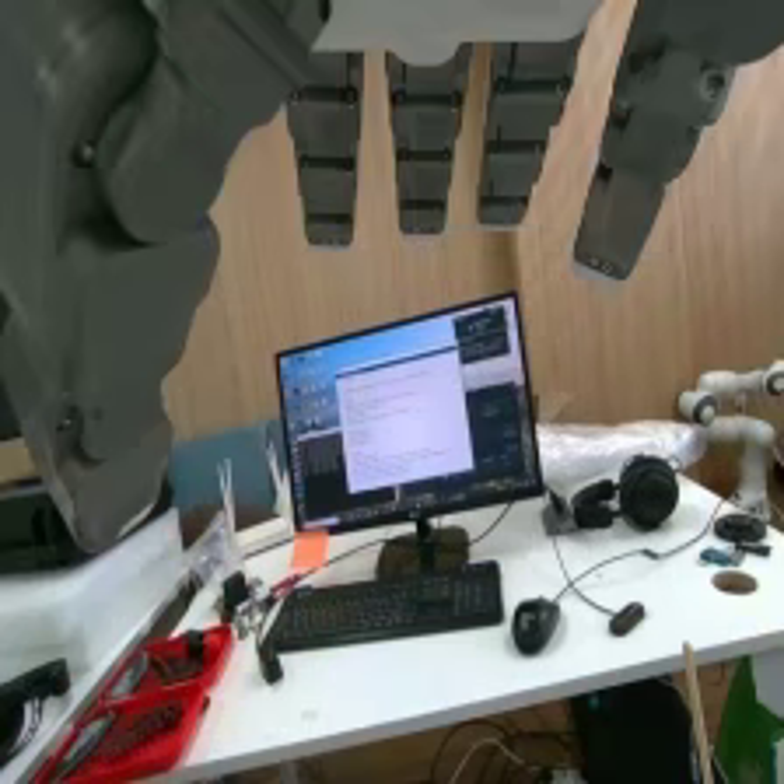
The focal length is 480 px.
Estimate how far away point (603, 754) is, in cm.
91.2
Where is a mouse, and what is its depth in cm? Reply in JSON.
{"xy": [533, 621], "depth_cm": 72.9}
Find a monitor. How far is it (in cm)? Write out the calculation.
Pixel: (425, 418)
Edge pixels: (289, 434), (531, 397)
Size in the image = √((531 - 289)² + (434 - 397)²) = 245 px
Real size ≈ 52.7 cm
Distance from the camera = focal length × real size / size in the image = 480 × 52.7 / 245 = 103.2 cm
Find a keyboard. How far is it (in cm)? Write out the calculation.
Pixel: (372, 610)
Edge pixels: (276, 625), (497, 592)
Size in the image = √((497 - 276)² + (625 - 592)²) = 223 px
Real size ≈ 42.1 cm
Distance from the camera = focal length × real size / size in the image = 480 × 42.1 / 223 = 90.6 cm
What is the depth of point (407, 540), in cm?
111.0
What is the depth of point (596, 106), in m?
2.399
